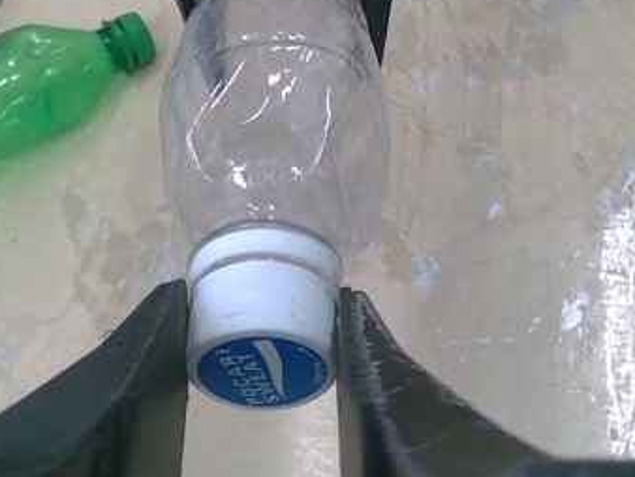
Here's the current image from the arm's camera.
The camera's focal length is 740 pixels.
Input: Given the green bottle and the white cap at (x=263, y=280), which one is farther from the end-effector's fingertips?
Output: The green bottle.
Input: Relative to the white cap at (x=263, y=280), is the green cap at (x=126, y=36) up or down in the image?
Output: Up.
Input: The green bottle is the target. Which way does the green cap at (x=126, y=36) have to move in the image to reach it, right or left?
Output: Left.
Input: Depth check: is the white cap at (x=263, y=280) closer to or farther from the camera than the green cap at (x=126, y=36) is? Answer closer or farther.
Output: Closer.
